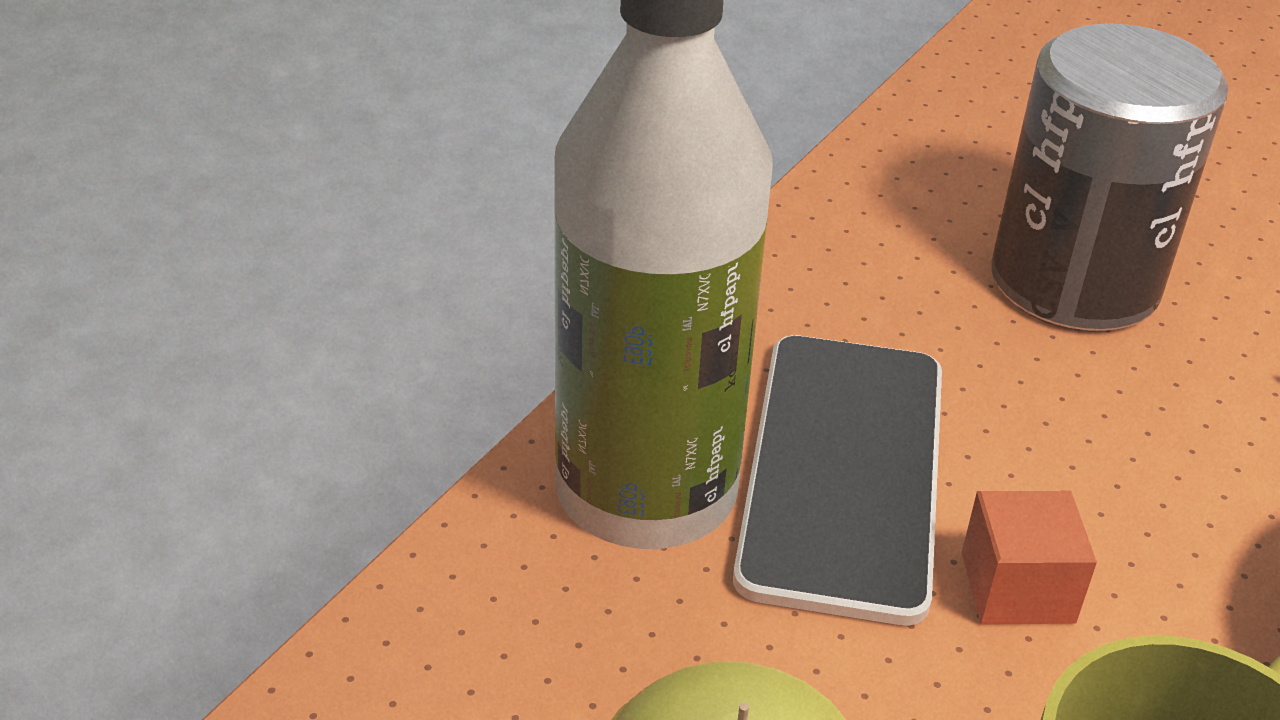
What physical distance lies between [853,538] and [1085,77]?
0.205 m

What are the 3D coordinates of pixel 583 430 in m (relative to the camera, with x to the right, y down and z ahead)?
(-0.019, 0.024, 0.519)

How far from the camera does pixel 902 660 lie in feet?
1.673

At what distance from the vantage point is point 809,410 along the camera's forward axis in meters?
0.591

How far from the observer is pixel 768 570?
527mm

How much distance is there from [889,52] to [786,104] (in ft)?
0.824

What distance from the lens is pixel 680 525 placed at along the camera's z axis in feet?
1.769

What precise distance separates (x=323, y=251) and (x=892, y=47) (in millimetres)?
1030

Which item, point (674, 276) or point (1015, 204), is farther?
point (1015, 204)

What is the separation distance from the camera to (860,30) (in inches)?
100.07

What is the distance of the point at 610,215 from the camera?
456 mm

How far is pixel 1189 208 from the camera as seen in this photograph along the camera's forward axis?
2.038ft

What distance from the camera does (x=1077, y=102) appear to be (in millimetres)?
585

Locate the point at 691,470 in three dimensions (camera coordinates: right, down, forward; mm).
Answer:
(18, 38, 523)

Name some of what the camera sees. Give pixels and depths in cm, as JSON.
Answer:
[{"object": "can", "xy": [1105, 174], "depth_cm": 59.4}, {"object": "bottle", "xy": [657, 282], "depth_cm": 46.7}]

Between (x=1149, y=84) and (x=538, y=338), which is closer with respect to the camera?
(x=1149, y=84)

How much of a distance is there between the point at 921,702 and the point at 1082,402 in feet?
0.567

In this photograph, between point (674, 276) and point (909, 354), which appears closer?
point (674, 276)
